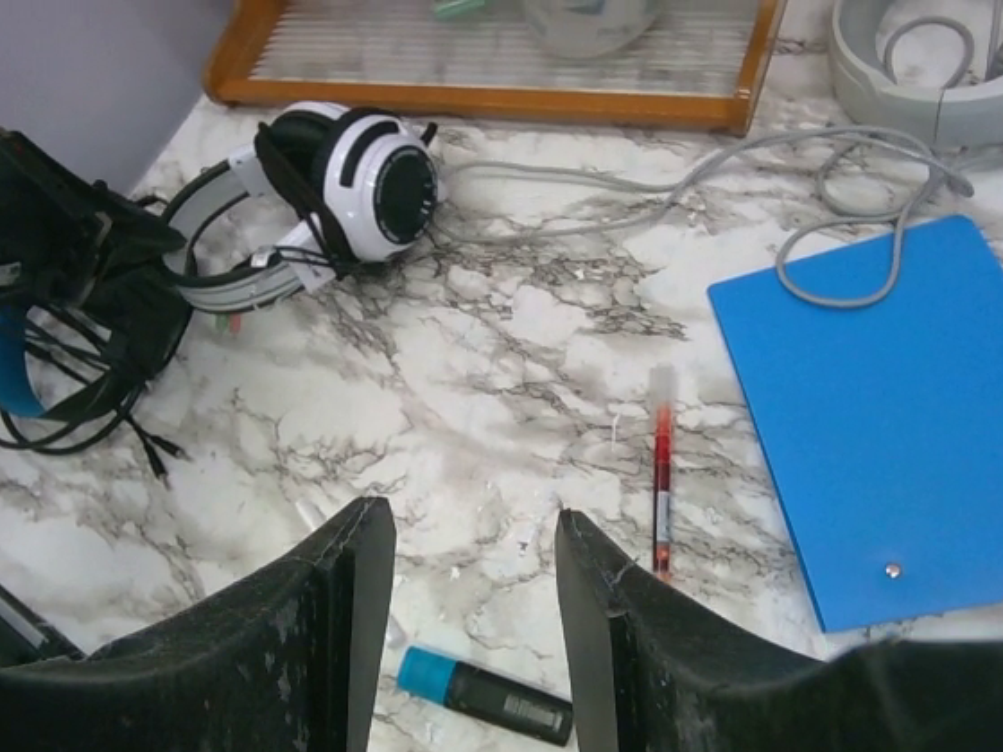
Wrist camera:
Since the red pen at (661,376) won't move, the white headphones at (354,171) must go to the right in the image to meet it.
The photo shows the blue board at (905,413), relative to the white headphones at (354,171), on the right.
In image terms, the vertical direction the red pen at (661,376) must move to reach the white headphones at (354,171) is up.
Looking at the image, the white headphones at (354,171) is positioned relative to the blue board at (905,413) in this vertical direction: up.
